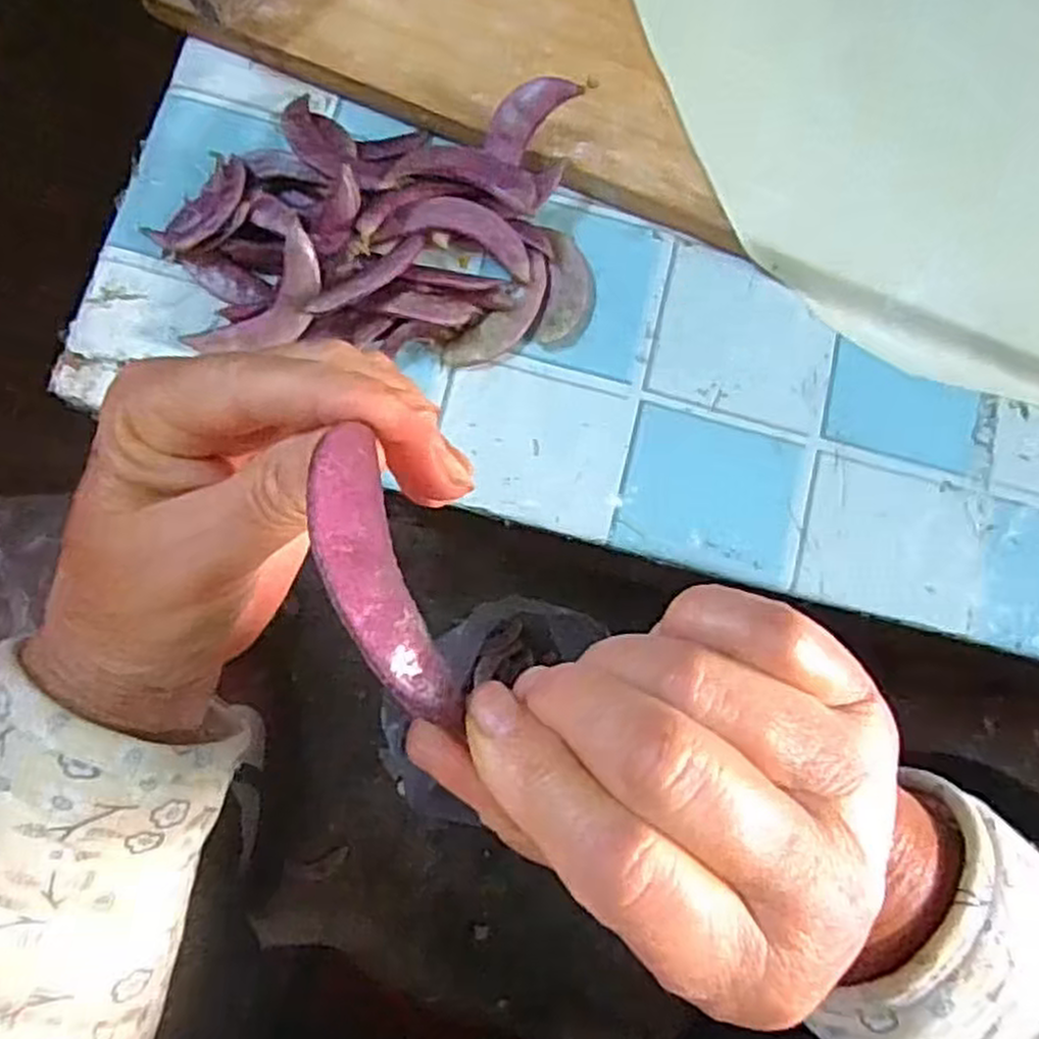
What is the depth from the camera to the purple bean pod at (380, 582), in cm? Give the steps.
Edges: (348, 422), (452, 733)
True span across the view ≈ 6.7 cm
Apparent span = √((452 - 348)² + (733 - 422)²) = 328 px
Focal length ≈ 800 px
Distance from the camera = focal length · true span / apparent span = 800 · 6.7 / 328 = 16.3 cm
